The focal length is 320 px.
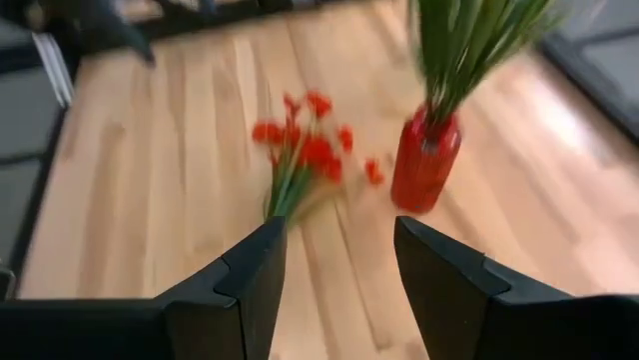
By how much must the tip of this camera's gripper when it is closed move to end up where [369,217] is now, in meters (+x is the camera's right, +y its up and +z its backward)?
(0.048, -0.027, -0.254)

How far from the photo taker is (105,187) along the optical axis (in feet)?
1.385

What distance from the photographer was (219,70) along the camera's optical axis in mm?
532

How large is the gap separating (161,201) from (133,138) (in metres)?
0.130

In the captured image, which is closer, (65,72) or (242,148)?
(242,148)

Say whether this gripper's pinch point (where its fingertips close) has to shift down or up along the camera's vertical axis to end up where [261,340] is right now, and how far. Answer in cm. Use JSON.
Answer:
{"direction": "down", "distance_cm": 1.8}

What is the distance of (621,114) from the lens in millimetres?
386

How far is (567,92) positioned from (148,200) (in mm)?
568

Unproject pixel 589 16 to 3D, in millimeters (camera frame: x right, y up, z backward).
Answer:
(446, 261, -525)

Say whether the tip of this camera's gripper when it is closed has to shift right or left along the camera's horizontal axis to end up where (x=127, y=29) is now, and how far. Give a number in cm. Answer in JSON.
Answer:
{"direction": "left", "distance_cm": 14.9}

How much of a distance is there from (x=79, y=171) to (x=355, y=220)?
0.383 meters

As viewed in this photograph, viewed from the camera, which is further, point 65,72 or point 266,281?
point 65,72

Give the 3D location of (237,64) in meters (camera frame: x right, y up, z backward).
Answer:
(-0.133, 0.185, -0.535)

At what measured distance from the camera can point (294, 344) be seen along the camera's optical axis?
30.0 centimetres

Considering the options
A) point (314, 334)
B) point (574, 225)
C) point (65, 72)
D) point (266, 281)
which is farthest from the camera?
point (65, 72)

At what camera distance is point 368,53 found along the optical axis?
51.6cm

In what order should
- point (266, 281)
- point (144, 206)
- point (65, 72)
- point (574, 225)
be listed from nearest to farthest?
point (266, 281) → point (574, 225) → point (144, 206) → point (65, 72)

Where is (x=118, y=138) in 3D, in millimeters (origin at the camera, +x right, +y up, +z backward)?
(-291, 55, -470)

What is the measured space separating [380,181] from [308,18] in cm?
36.7

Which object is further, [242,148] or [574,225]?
[242,148]

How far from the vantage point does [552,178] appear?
1.201ft

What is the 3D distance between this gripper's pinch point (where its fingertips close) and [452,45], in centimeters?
14.9

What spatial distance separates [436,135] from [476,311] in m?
0.221

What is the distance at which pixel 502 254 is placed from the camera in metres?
0.326

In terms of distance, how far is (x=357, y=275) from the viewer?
1.081ft

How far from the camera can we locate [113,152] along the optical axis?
0.455m

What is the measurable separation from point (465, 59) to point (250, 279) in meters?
0.196
